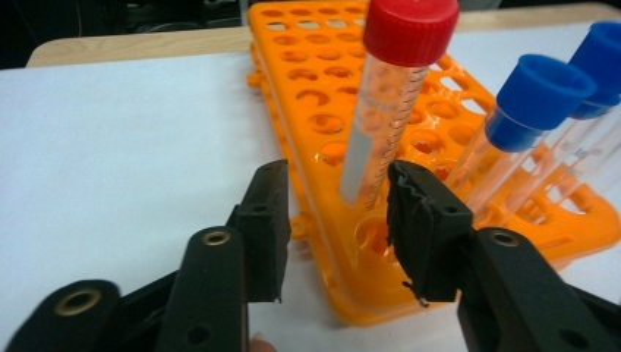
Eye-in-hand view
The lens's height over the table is 148 mm.
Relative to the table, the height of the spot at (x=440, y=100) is 48 mm.
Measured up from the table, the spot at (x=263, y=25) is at 48 mm.
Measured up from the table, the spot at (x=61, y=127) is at 0 mm.
